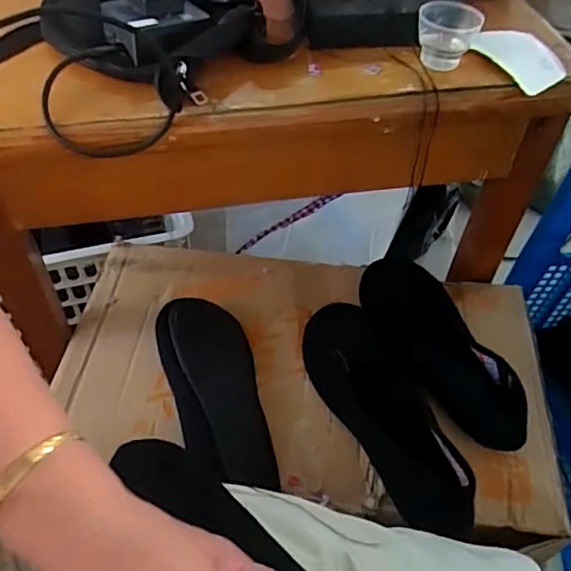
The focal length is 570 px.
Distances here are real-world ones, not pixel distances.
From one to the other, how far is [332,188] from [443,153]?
0.112 metres

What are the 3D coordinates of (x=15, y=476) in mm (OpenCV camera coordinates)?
(-133, 94, 279)

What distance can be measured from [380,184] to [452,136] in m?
0.083

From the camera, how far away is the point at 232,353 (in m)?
0.636

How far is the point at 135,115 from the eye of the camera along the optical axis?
0.468 meters

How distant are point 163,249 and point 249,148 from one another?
308 millimetres

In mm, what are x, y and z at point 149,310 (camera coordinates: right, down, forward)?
(-166, 30, 695)

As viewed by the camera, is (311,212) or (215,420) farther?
(311,212)

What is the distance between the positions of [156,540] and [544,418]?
518 mm

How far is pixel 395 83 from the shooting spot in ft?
1.679

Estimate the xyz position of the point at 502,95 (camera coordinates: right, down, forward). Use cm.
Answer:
(19.6, -17.1, 51.8)

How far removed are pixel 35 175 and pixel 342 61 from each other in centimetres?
29.3

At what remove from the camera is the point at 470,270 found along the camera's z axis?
2.465 ft

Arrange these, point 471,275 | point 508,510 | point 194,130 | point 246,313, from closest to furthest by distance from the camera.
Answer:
point 194,130, point 508,510, point 246,313, point 471,275

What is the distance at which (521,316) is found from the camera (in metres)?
0.698

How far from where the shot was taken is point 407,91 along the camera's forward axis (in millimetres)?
507

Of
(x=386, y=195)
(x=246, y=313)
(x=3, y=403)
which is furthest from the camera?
(x=386, y=195)

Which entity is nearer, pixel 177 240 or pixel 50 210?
pixel 50 210

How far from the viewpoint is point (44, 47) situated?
1.665 feet

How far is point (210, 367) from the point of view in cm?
61.2

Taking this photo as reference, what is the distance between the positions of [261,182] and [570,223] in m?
0.464

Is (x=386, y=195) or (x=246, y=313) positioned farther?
(x=386, y=195)

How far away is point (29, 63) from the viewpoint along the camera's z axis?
0.493 metres
